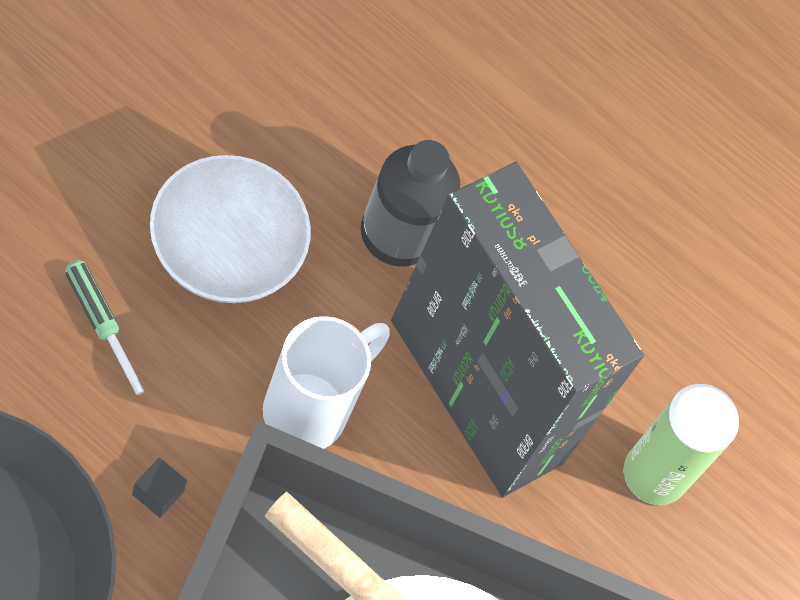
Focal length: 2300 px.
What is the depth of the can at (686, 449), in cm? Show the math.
Real size ≈ 5.1 cm
Edges: (654, 421), (707, 467)
Size in the image = √((707 - 654)² + (467 - 421)²) = 70 px
Distance = focal length × real size / size in the image = 2300 × 5.1 / 70 = 167.6 cm
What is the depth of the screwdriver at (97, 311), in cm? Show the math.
Real size ≈ 11.6 cm
Edges: (72, 262), (140, 393)
Size in the image = √((140 - 72)² + (393 - 262)²) = 148 px
Distance = focal length × real size / size in the image = 2300 × 11.6 / 148 = 180.3 cm
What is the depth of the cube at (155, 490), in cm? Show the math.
Real size ≈ 3.5 cm
Edges: (143, 504), (174, 470)
Size in the image = √((174 - 143)² + (504 - 470)²) = 46 px
Distance = focal length × real size / size in the image = 2300 × 3.5 / 46 = 175.0 cm
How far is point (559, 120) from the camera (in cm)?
191.0
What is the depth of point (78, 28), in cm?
186.3
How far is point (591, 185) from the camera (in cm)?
189.1
